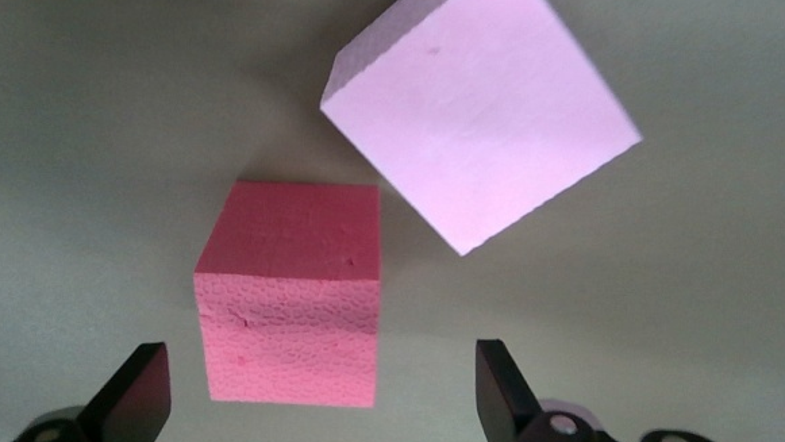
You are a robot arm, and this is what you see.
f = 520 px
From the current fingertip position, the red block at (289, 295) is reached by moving 10 millimeters to the left, 17 millimeters up and 2 millimeters forward.
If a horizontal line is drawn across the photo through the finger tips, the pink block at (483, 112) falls above it.
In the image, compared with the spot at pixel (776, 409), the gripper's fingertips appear higher.
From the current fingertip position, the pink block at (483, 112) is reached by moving 43 millimeters to the right, 75 millimeters up and 21 millimeters back.
